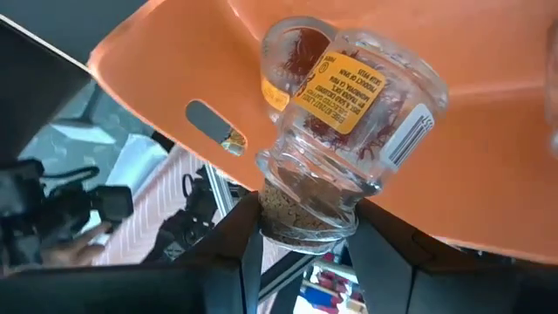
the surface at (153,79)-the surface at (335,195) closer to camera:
The surface at (335,195).
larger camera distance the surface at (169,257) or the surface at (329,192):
The surface at (169,257).
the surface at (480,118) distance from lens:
15.0 cm.
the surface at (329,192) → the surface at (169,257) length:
59.4 cm.
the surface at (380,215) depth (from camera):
8.8 cm.
